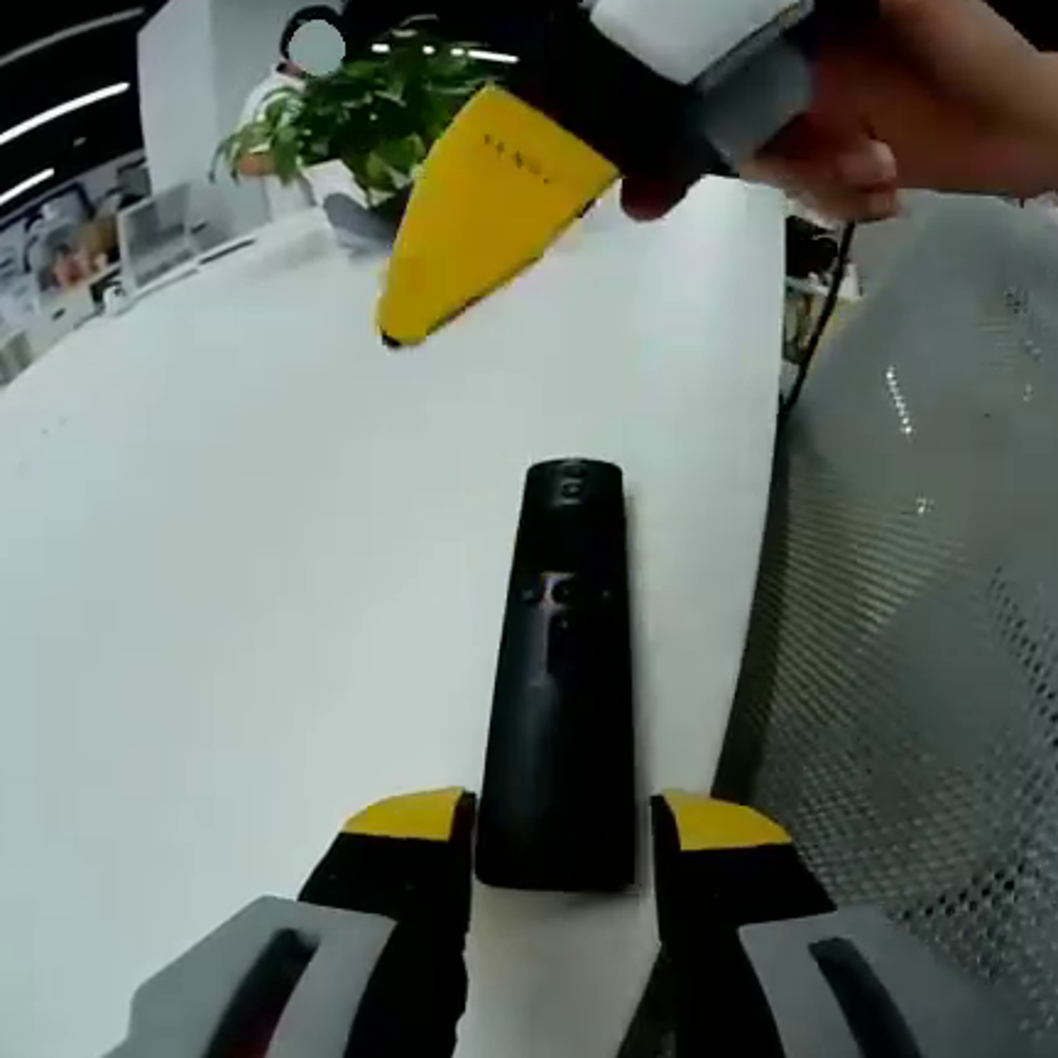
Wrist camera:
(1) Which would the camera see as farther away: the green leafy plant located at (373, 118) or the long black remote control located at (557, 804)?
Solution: green leafy plant
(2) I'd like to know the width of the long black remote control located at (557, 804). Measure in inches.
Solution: 1.4
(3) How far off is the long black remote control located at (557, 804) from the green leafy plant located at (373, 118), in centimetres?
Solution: 71.0
